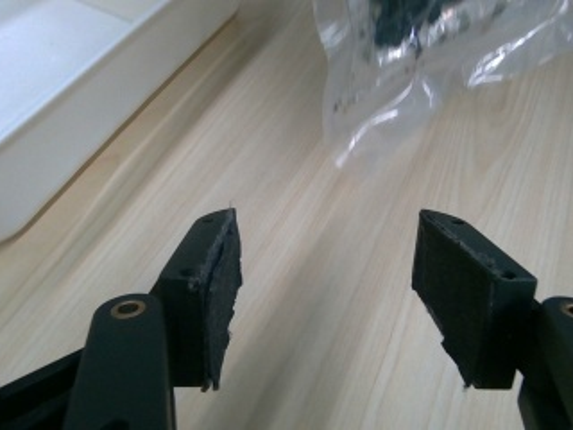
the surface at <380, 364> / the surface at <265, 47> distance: 196 millimeters
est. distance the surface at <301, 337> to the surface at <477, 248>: 99 millimeters
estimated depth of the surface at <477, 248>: 77 millimeters
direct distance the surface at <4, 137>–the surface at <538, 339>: 161 millimeters
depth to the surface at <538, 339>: 66 millimeters
